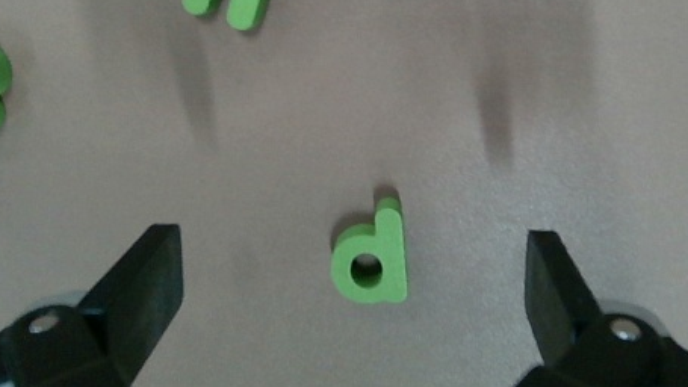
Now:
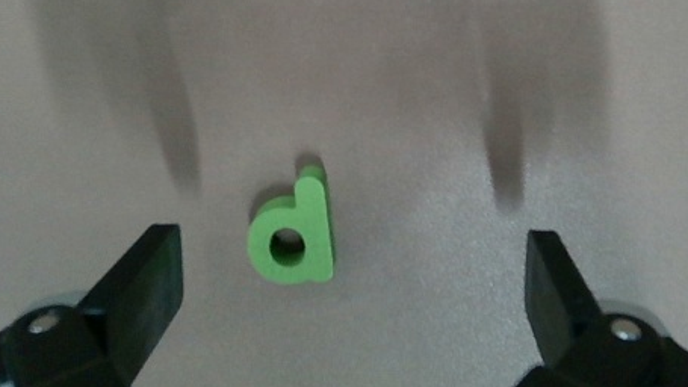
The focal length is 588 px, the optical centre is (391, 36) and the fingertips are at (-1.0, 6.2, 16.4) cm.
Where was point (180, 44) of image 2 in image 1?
[275, 87]
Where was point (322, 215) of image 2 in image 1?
[399, 242]
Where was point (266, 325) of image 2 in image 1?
[343, 341]
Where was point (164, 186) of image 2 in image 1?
[255, 214]
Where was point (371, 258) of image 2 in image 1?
[440, 281]
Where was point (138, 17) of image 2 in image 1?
[238, 63]
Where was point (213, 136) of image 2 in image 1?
[302, 170]
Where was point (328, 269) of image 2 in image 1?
[403, 291]
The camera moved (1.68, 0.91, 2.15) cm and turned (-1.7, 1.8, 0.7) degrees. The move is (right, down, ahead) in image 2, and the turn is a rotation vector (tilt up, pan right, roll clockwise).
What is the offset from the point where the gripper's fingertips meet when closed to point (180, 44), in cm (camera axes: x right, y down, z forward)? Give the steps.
Match in image 1: (275, 87)
Lens distortion: small
With the camera's turn undone = (275, 87) rotated by (1.7, -1.8, -0.7) degrees = (256, 71)
Shift in x = 256 - 180 = 76 px
Pixels from centre = 256 - 391 = -135 px
Depth = (focal length * move right - pixels from centre * move ahead) / shift = (588 * 1.68 - (-135) * 2.15) / 76 = (987.84 - (-290.25)) / 76 = 1278.09 / 76 = 16.8 cm
Right of the camera = (x - centre x) * depth / focal length = (180 - 391) * 16.8 / 588 = -6.0 cm
Down from the camera = (y - centre y) * depth / focal length = (44 - 36) * 16.8 / 588 = 0.2 cm
From the fingertips = (right, down, depth) - fingertips = (-6.0, 0.2, 16.8) - (-1.0, 6.2, 16.4) = (-5.0, -6.0, 0.4) cm
Between the fingers? no
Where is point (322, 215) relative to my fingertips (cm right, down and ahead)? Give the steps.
Match in image 1: (399, 242)
Lens distortion: small
With the camera's turn undone = (399, 242) rotated by (1.7, -1.8, -0.7) degrees = (383, 223)
Shift in x = 383 - 322 = 61 px
Pixels from centre = 383 - 391 = -8 px
Depth = (focal length * move right - pixels from centre * move ahead) / shift = (588 * 1.68 - (-8) * 2.15) / 61 = (987.84 - (-17.2)) / 61 = 1005.04 / 61 = 16.5 cm
Right of the camera = (x - centre x) * depth / focal length = (322 - 391) * 16.5 / 588 = -1.9 cm
Down from the camera = (y - centre y) * depth / focal length = (215 - 36) * 16.5 / 588 = 5.0 cm
From the fingertips = (right, down, depth) - fingertips = (-1.9, 5.0, 16.5) - (-1.0, 6.2, 16.4) = (-0.9, -1.2, 0.1) cm
Between the fingers? maybe
